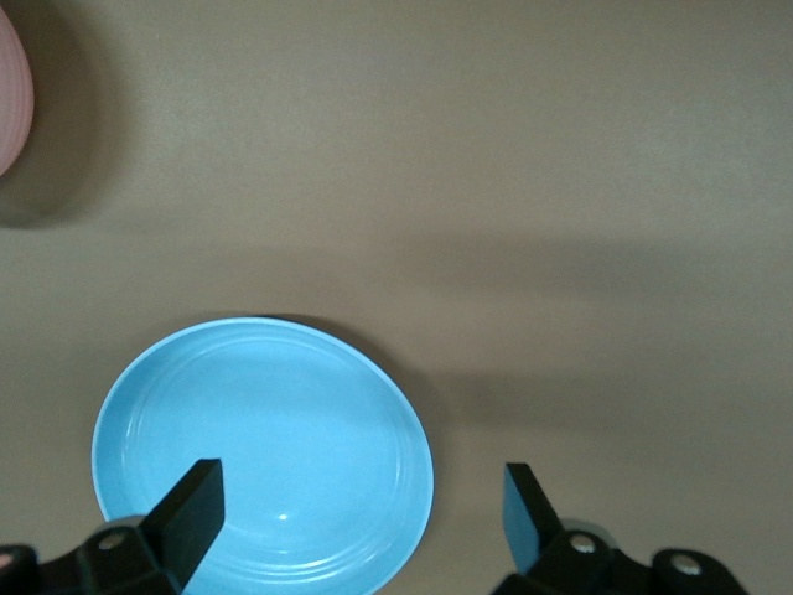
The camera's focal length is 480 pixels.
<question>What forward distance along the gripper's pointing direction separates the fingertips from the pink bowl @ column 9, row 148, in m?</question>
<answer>0.084 m</answer>
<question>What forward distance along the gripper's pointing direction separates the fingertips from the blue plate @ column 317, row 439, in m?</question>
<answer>0.123 m</answer>
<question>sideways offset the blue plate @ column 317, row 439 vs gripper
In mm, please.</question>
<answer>Left 38 mm</answer>
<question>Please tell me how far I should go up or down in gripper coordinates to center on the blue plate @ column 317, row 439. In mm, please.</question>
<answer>Down 40 mm</answer>
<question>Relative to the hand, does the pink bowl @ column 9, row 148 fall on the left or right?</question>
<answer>Left</answer>
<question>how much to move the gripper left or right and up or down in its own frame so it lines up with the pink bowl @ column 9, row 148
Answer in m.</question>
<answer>Left 0.179 m, then up 0.125 m</answer>
